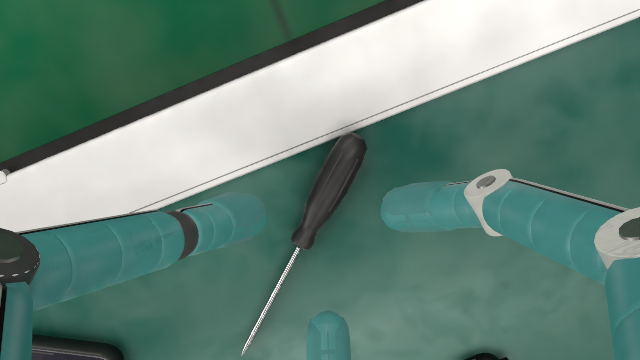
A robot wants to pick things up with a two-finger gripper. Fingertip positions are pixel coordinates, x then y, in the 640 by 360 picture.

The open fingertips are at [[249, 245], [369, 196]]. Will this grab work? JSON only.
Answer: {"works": false, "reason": "slips"}

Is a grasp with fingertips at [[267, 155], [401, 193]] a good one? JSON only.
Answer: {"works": true}

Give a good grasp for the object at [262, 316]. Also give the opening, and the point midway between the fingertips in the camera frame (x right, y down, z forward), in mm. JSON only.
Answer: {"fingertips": [[292, 178], [350, 214]], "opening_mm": 33, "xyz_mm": [1, 8, 245]}

